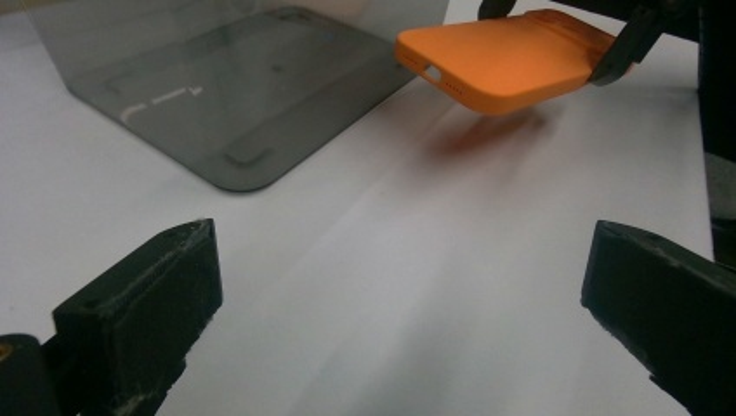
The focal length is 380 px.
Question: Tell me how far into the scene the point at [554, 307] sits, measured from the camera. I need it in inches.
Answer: 6.7 inches

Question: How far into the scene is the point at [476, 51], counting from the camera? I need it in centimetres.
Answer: 19.6 centimetres

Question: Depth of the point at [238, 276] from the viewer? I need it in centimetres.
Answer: 16.0 centimetres

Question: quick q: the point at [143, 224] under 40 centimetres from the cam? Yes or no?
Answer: Yes

